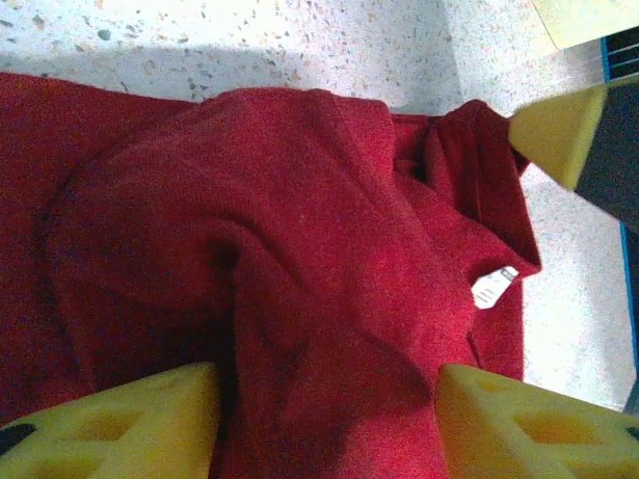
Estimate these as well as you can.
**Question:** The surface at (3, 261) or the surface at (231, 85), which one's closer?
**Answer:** the surface at (3, 261)

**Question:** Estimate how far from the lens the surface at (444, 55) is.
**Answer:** ~0.241 m

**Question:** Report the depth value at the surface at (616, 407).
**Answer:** ~0.482 m

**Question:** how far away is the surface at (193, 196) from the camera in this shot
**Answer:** ~0.083 m

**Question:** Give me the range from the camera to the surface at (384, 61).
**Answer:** ~0.202 m

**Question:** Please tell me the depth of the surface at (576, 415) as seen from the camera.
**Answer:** ~0.066 m

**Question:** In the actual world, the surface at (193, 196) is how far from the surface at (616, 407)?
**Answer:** ~0.593 m

